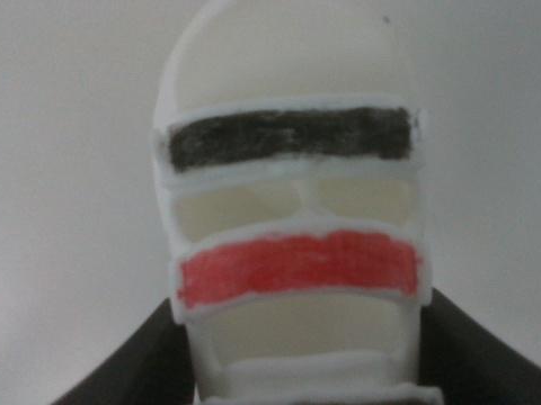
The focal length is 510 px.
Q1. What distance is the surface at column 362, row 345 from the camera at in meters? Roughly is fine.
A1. about 0.09 m

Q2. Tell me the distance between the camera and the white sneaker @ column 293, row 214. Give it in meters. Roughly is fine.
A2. about 0.09 m

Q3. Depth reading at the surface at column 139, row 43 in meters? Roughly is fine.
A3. about 0.17 m

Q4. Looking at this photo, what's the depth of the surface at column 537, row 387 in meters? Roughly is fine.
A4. about 0.07 m

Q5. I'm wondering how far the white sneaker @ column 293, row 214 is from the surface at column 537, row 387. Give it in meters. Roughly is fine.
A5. about 0.05 m

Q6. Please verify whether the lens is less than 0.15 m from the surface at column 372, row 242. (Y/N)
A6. Y

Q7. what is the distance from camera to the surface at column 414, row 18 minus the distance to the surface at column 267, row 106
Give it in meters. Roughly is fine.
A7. about 0.07 m

